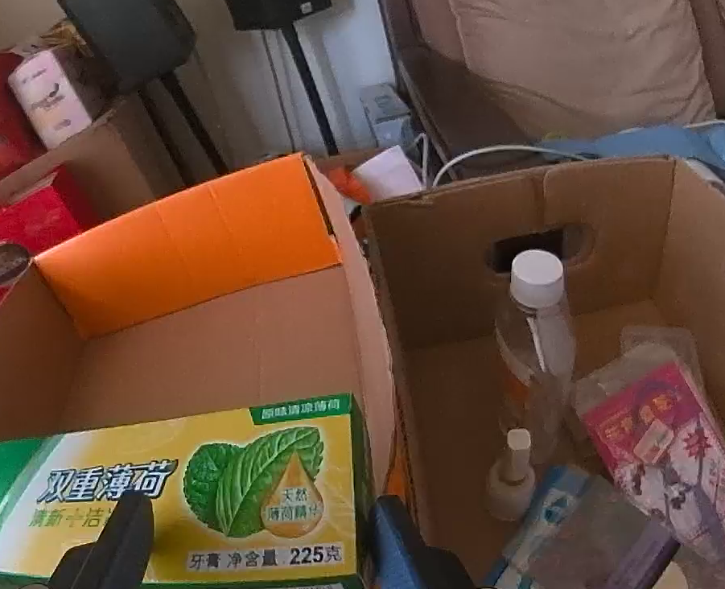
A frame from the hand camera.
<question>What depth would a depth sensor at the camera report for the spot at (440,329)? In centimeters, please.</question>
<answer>38.4</answer>
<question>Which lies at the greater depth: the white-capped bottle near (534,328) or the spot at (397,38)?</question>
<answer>spot at (397,38)</answer>
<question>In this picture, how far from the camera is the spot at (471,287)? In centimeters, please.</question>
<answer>36.8</answer>
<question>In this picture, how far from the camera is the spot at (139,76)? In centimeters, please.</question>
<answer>73.0</answer>
